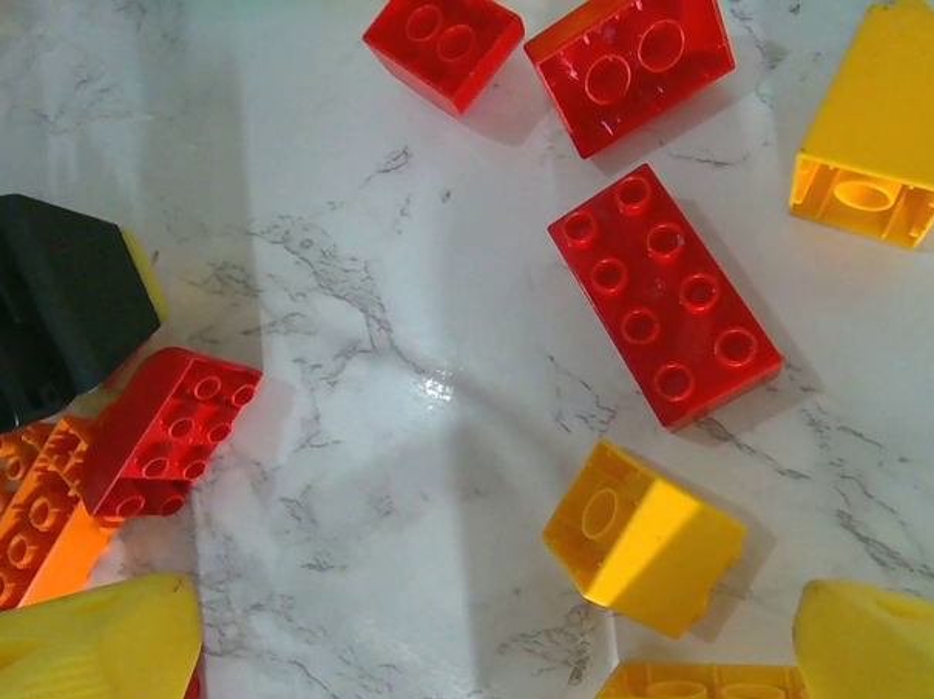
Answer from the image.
Operator: With view-space z negative in front of the camera, would the yellow brick at pixel (642, 548) or the long red lego at pixel (156, 438) have a z of smaller magnitude? Pick the yellow brick at pixel (642, 548) or the long red lego at pixel (156, 438).
[A] the yellow brick
[B] the long red lego
Robot: A
Operator: To move the view from the small red lego at pixel (443, 47) over to the yellow brick at pixel (642, 548), should the frame pan right or left?
[A] right
[B] left
Robot: A
Operator: Which is horizontally closer to the right edge of the image, the small red lego at pixel (443, 47) or the yellow brick at pixel (642, 548)?
[A] the yellow brick
[B] the small red lego
Robot: A
Operator: Of the long red lego at pixel (156, 438) and the yellow brick at pixel (642, 548), is the long red lego at pixel (156, 438) the one that isn't nearer the camera?
[A] yes
[B] no
Robot: A
Operator: Ranked by vertical place in the image, with rank 1 nearest the top edge, which of the long red lego at pixel (156, 438) or the yellow brick at pixel (642, 548) has the higher-numbered rank?
[A] the yellow brick
[B] the long red lego
Robot: A
